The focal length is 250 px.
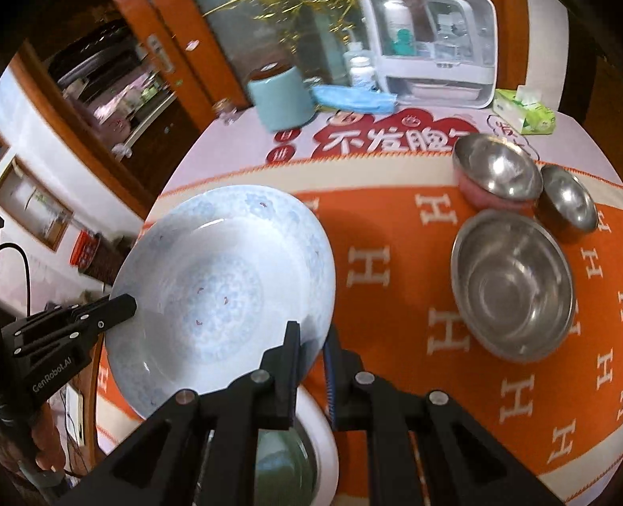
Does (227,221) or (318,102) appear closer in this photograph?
(227,221)

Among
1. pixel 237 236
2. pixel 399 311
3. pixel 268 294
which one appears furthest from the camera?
pixel 399 311

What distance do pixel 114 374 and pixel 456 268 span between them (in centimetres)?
28.2

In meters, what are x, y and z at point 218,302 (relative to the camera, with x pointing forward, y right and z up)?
(0.165, -0.068, -0.036)

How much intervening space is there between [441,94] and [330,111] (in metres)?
0.237

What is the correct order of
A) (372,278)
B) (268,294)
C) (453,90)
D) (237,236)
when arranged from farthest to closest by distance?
(453,90), (372,278), (237,236), (268,294)

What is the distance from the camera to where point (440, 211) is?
0.877ft

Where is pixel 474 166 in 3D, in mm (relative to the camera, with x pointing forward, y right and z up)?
(235, 198, 108)

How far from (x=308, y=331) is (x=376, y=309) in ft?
0.423

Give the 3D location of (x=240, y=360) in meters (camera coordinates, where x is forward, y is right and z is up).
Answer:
(0.146, -0.048, -0.071)

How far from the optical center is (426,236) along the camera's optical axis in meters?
0.257

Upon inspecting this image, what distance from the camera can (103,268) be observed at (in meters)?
0.934

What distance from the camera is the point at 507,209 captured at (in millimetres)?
190

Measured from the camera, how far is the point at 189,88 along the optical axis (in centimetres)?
54.6

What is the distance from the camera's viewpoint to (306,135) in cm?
42.0

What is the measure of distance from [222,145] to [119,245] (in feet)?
3.699

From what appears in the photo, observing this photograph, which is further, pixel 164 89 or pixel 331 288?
pixel 164 89

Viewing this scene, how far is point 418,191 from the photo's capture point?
290 mm

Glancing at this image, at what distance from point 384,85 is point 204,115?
0.568 meters

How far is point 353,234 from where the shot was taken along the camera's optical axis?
0.284 metres

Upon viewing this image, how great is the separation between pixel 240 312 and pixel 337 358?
3.65 inches

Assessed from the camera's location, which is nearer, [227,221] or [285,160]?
[227,221]

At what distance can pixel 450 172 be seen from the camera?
11.58 inches
